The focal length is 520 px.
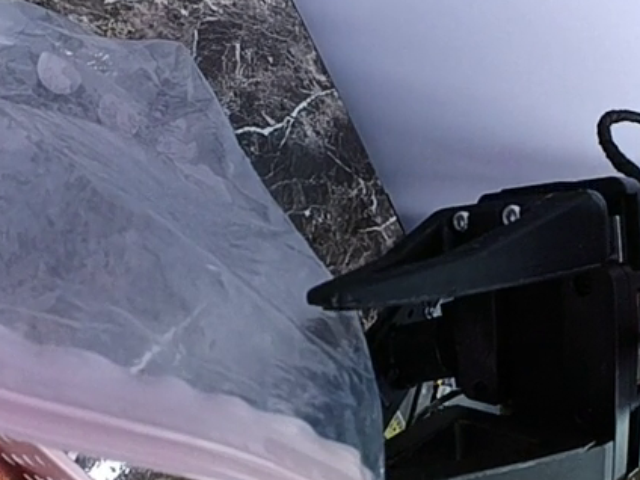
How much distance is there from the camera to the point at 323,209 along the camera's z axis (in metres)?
0.50

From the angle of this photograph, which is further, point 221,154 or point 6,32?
point 221,154

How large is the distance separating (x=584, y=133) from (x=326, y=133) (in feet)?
0.99

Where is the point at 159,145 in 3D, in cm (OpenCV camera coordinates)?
(-11.6, -6.8, 35.8)

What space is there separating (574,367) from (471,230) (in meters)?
0.05

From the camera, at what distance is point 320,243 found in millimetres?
483

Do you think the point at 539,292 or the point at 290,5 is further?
the point at 290,5

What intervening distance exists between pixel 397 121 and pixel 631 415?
0.55 metres

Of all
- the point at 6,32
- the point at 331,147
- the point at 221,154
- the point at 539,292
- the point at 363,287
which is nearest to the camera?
the point at 363,287

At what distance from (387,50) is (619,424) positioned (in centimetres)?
56.6

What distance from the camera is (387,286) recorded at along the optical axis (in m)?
0.12

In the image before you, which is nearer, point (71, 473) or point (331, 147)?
point (71, 473)

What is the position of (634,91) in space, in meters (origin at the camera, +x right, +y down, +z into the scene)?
(0.354, -0.171, 0.494)

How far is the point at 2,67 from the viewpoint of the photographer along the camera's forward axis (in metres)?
0.27

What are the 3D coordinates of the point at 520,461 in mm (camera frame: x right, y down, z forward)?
(54, 60, 125)

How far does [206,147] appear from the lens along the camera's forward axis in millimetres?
398

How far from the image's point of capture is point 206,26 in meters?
0.44

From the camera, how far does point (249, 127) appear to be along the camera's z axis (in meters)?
0.45

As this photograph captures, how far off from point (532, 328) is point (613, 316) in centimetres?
3.1

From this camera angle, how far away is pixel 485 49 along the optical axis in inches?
22.02

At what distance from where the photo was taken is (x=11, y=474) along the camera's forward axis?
18.9 centimetres

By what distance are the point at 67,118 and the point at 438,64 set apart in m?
0.44

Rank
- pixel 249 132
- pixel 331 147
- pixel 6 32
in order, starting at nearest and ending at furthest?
pixel 6 32 → pixel 249 132 → pixel 331 147
